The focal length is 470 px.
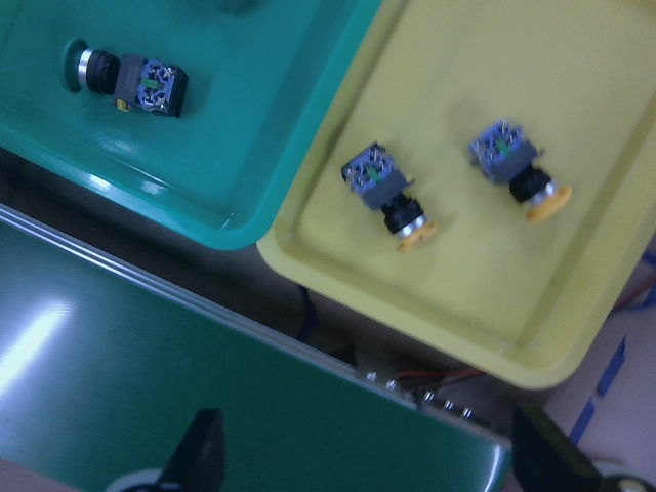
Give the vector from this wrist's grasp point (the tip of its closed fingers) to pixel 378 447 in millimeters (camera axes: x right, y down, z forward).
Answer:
(20, 80, 165)

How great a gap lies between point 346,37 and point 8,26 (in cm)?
25.6

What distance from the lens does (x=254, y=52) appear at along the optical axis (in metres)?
0.361

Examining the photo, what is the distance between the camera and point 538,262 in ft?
1.255

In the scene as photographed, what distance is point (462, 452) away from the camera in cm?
32.7

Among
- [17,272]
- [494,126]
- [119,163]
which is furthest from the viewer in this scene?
[119,163]

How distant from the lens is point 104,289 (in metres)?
0.313

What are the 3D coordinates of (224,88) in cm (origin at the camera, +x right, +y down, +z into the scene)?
(-8.4, -11.9, 36.6)

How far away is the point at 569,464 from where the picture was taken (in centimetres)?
11.1

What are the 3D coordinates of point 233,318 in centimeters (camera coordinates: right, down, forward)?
(-6.8, 5.1, 31.8)

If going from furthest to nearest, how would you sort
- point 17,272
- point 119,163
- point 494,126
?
point 119,163 > point 494,126 > point 17,272

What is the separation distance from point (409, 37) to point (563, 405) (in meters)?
0.329

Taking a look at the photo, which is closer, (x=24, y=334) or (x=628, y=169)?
(x=24, y=334)

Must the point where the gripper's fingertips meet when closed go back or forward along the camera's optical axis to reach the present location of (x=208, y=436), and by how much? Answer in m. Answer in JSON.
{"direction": "back", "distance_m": 0.031}

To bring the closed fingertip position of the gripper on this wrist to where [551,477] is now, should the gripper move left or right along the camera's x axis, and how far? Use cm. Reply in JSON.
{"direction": "right", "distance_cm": 4.4}

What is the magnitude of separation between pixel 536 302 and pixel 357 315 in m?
0.145

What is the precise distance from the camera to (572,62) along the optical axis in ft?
1.184

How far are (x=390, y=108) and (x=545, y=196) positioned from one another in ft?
0.440

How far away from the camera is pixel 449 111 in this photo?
36.7cm

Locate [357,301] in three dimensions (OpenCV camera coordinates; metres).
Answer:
(0.016, 0.041, 0.332)

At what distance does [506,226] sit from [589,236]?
0.214 feet

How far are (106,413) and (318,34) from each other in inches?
12.26

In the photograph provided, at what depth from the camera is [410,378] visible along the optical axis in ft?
1.272

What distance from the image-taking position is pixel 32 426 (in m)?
0.324

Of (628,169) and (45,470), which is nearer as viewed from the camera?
(45,470)

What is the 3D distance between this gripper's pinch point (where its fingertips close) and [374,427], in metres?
0.178

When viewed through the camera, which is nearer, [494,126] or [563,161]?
[494,126]
